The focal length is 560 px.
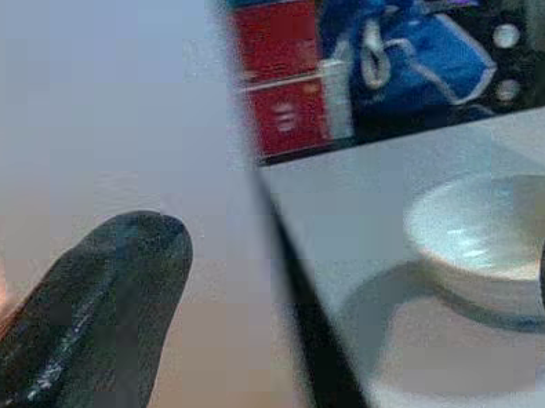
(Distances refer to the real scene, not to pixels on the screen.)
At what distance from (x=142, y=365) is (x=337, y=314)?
0.335 meters

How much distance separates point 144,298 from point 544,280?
7.1 centimetres

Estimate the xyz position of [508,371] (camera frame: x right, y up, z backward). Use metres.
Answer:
(0.137, -0.098, -0.316)

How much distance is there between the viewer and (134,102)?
0.168 m

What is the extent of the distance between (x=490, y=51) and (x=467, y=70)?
24.0 cm

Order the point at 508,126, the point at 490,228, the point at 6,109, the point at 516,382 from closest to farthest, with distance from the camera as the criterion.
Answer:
the point at 6,109, the point at 516,382, the point at 490,228, the point at 508,126

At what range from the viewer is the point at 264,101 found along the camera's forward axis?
77.5cm

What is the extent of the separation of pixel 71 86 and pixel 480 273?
24.1 centimetres

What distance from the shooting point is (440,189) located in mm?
412

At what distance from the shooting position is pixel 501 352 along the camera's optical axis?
33.2 cm

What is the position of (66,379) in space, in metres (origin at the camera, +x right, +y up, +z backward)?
(-0.022, -0.019, -0.063)

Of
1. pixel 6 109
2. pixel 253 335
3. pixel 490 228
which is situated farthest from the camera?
pixel 490 228

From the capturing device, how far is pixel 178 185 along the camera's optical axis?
0.179 m

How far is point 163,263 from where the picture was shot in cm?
9.0

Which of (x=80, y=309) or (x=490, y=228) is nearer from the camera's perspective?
(x=80, y=309)

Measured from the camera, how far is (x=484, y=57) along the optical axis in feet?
2.838

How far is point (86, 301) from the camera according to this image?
71 millimetres

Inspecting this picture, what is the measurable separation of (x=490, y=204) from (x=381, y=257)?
100 millimetres

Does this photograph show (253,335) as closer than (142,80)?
No

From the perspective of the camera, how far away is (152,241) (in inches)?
3.47

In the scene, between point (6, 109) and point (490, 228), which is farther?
point (490, 228)

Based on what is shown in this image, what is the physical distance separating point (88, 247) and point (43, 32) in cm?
9.9

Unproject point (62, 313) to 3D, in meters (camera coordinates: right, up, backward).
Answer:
(-0.025, -0.013, -0.069)
